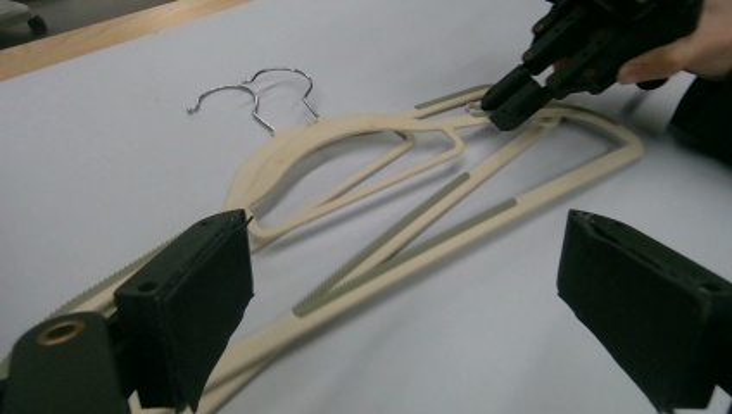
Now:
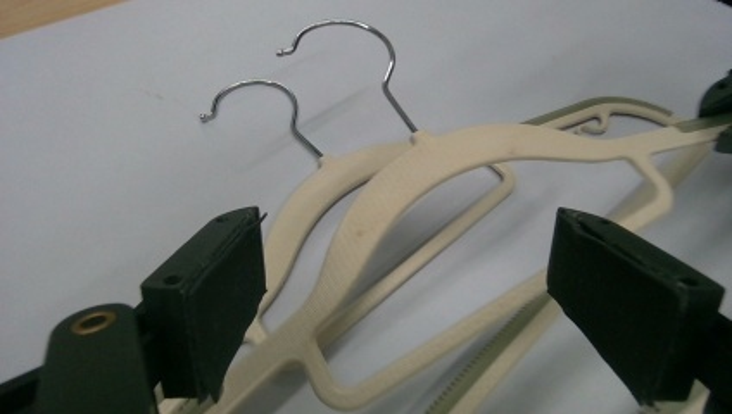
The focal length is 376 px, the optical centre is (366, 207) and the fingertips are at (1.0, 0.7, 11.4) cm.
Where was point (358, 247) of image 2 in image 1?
[278, 169]
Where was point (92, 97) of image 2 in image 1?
[108, 101]
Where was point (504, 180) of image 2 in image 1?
[407, 139]
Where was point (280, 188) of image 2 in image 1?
[245, 151]
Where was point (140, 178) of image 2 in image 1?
[145, 149]
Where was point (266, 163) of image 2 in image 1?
[235, 136]
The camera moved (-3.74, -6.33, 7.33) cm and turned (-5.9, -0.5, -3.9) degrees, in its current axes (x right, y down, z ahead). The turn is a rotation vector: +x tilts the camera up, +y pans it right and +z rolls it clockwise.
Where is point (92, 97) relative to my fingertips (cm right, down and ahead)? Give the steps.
Match in image 1: (108, 101)
Lens distortion: small
Corrected for the turn = (108, 101) rotated by (5.9, 0.5, 3.9) degrees = (113, 41)
Shift in y = 41 - 97 = -56 px
Pixels from centre = 41 - 207 = -166 px
Depth = (focal length · move down - pixels from centre · move ahead) / shift = (376 · (-6.33) - (-166) · 7.33) / (-56) = (-2380.08 - (-1216.78)) / (-56) = -1163.3 / (-56) = 20.8 cm
Right of the camera ≈ -15.4 cm
Down from the camera ≈ -6.1 cm
From the fingertips = (right, down, depth) - fingertips = (-15.4, -6.1, 20.8) - (1.0, 0.7, 11.4) = (-16.4, -6.8, 9.4) cm
Between the fingers? no
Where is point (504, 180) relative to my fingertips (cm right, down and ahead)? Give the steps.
Match in image 1: (407, 139)
Lens distortion: small
Corrected for the turn = (407, 139) rotated by (5.9, 0.5, 3.9) degrees = (417, 101)
Shift in x = 417 - 504 = -87 px
Pixels from centre = 417 - 366 = 51 px
Depth = (focal length · move right - pixels from centre · move ahead) / shift = (376 · (-3.74) - 51 · 7.33) / (-87) = (-1406.24 - 373.83) / (-87) = -1780.07 / (-87) = 20.5 cm
Right of the camera = (x - centre x) · depth / focal length = (504 - 366) · 20.5 / 376 = 7.5 cm
Down from the camera = (y - centre y) · depth / focal length = (180 - 207) · 20.5 / 376 = -1.5 cm
From the fingertips = (right, down, depth) - fingertips = (7.5, -1.5, 20.5) - (1.0, 0.7, 11.4) = (6.5, -2.2, 9.1) cm
Between the fingers? no
